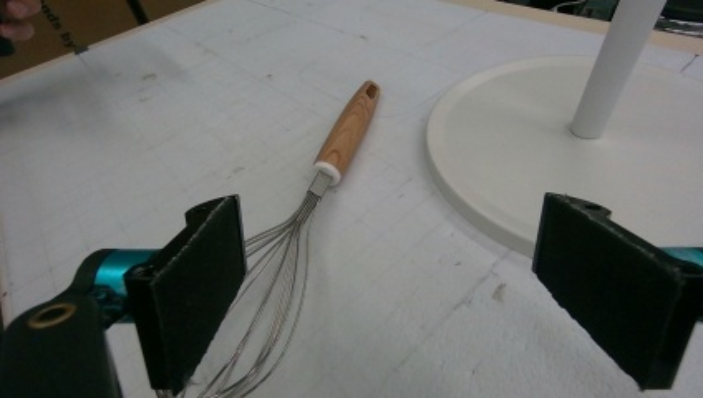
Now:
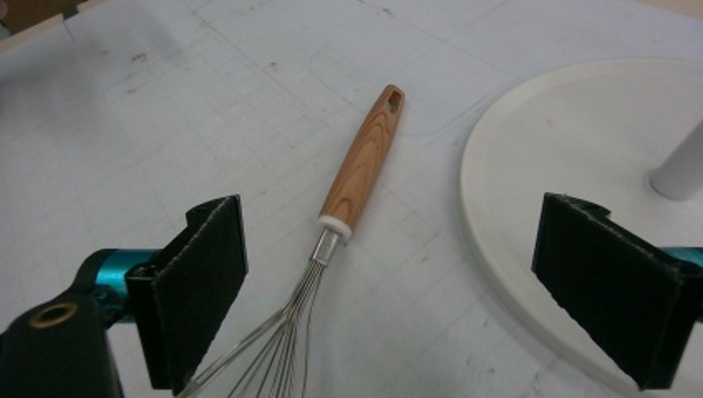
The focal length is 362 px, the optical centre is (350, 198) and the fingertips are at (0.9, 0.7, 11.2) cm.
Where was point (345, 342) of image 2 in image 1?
[338, 254]
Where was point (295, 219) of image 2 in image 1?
[292, 178]
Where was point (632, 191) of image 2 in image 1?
[560, 138]
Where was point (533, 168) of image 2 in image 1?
[482, 130]
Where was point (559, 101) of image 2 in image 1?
[499, 86]
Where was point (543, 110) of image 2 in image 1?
[487, 93]
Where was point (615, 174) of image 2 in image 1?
[545, 128]
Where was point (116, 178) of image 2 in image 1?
[131, 161]
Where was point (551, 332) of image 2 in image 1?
[505, 229]
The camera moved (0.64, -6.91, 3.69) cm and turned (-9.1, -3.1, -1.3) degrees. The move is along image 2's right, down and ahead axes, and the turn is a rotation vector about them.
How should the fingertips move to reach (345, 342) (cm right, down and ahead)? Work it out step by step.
Same point in image 1: (338, 254)
Lens distortion: small
Corrected for the turn = (338, 254) rotated by (9.1, 3.1, 1.3) degrees = (357, 196)
Parallax in y = 196 − 342 = -146 px
Pixels from centre = 196 − 198 = -2 px
Depth = (focal length × move down − pixels from centre × move ahead) ÷ parallax = (362 × (-6.91) − (-2) × 3.69) ÷ (-146) = (-2501.42 − (-7.38)) ÷ (-146) = -2494.04 ÷ (-146) = 17.1 cm
Right of the camera = (x − centre x) × depth ÷ focal length = (345 − 350) × 17.1 ÷ 362 = -0.2 cm
Down from the camera = (y − centre y) × depth ÷ focal length = (342 − 198) × 17.1 ÷ 362 = 6.8 cm
From the fingertips = (right, down, depth) − fingertips = (-0.2, 6.8, 17.1) − (0.9, 0.7, 11.2) = (-1.1, 6.1, 5.9) cm
Would the fingertips close on that exact spot? no
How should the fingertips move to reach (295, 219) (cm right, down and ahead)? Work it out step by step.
Same point in image 1: (292, 178)
Lens distortion: small
Corrected for the turn = (292, 178) rotated by (9.1, 3.1, 1.3) degrees = (312, 119)
Parallax in y = 119 − 219 = -100 px
Pixels from centre = 119 − 198 = -79 px
Depth = (focal length × move down − pixels from centre × move ahead) ÷ parallax = (362 × (-6.91) − (-79) × 3.69) ÷ (-100) = (-2501.42 − (-291.51)) ÷ (-100) = -2209.91 ÷ (-100) = 22.1 cm
Right of the camera = (x − centre x) × depth ÷ focal length = (295 − 350) × 22.1 ÷ 362 = -3.4 cm
Down from the camera = (y − centre y) × depth ÷ focal length = (219 − 198) × 22.1 ÷ 362 = 1.3 cm
From the fingertips = (right, down, depth) − fingertips = (-3.4, 1.3, 22.1) − (0.9, 0.7, 11.2) = (-4.3, 0.6, 10.9) cm
Would the fingertips close on that exact spot? no
